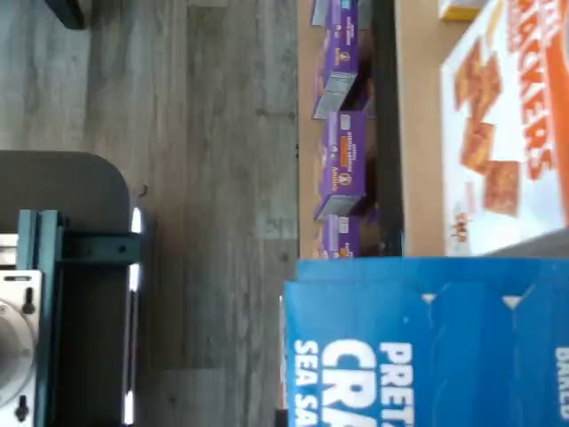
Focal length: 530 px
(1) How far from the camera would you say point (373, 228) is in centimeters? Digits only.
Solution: 101.2
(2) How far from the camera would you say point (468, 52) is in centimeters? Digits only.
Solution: 32.3
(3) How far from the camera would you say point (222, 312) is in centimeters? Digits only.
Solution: 103.1
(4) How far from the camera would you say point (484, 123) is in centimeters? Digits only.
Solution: 29.2
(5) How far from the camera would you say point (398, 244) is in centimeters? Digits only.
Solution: 36.8
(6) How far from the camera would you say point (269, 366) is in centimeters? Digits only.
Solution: 101.9
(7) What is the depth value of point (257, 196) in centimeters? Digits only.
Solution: 108.7
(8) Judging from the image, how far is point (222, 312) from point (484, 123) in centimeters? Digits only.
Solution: 80.9
